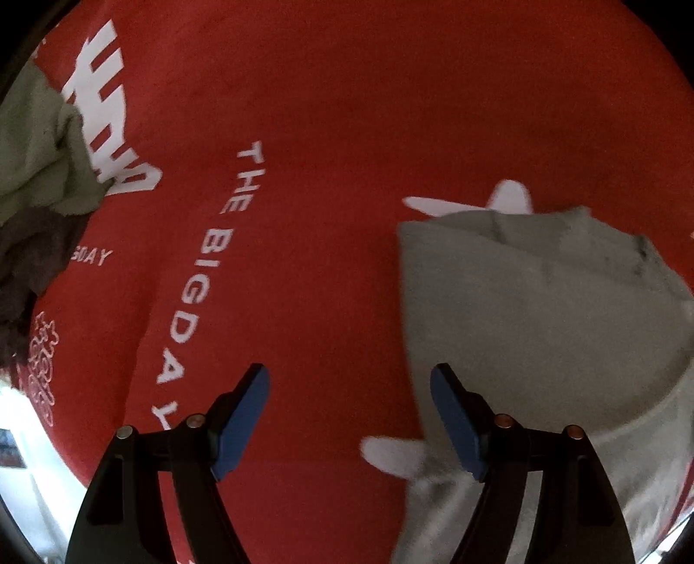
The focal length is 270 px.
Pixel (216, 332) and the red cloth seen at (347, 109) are 9 in apart.
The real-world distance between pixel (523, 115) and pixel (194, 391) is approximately 14 in.
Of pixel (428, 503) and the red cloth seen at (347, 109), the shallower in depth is pixel (428, 503).
